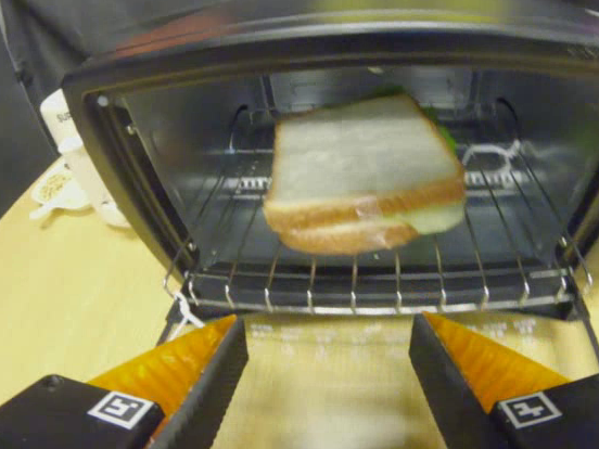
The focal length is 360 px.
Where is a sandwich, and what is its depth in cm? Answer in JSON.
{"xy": [365, 193], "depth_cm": 17.3}
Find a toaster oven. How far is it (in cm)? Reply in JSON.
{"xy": [577, 103], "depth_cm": 16.3}
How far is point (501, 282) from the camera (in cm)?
19.8
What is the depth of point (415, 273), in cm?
21.1
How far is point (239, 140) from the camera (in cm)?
31.2
